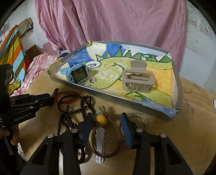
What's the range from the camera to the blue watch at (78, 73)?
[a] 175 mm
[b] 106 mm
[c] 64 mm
[a] 175 mm
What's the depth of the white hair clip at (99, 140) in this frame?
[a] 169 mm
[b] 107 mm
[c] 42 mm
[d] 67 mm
[b] 107 mm
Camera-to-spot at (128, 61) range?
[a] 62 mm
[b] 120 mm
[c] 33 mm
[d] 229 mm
[d] 229 mm
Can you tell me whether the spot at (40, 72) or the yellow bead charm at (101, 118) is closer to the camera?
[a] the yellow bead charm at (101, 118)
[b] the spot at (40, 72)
[a] the yellow bead charm at (101, 118)
